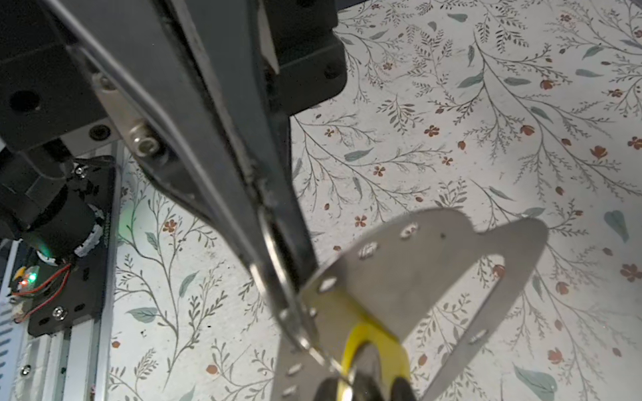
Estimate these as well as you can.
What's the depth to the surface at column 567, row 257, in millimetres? about 392 millimetres
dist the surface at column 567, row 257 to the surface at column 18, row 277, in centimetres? about 56.1 centimetres
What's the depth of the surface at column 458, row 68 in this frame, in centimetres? about 55.4 centimetres
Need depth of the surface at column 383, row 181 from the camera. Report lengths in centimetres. about 48.8 centimetres
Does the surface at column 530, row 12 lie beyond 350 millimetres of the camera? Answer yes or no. yes
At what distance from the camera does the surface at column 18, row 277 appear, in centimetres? about 52.9 centimetres
